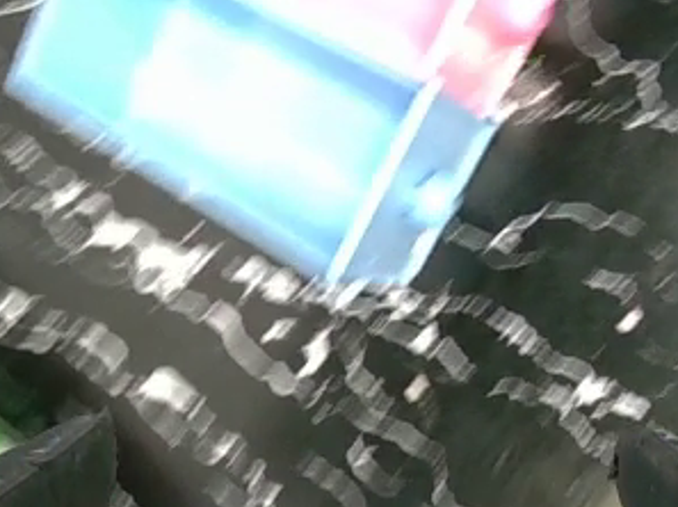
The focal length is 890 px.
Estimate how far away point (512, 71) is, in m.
0.35
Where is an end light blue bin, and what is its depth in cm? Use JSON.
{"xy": [323, 158], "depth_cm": 38.2}
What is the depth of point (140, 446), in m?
0.42
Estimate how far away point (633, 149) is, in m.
0.34
